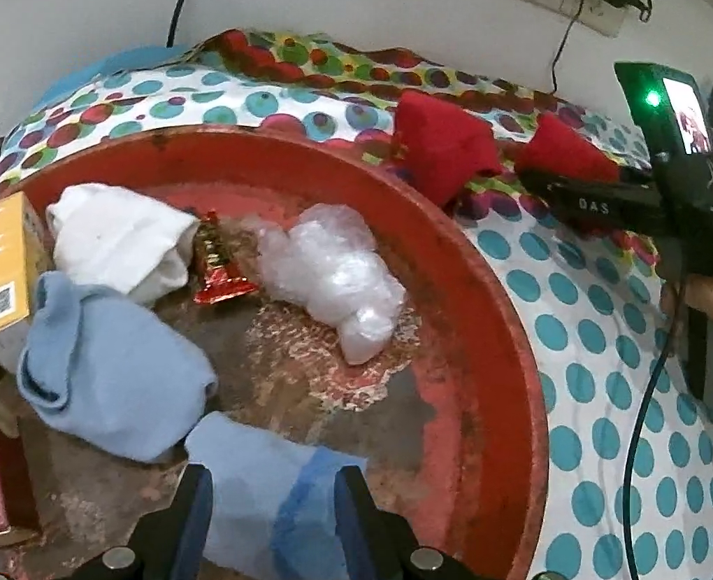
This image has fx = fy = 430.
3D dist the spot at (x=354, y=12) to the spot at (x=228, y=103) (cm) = 17.5
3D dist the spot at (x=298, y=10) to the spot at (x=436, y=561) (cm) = 41.8
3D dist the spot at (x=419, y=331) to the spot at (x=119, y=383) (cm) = 14.4
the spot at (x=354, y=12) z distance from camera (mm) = 348
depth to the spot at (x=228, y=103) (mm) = 280
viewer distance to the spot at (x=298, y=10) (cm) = 33.9
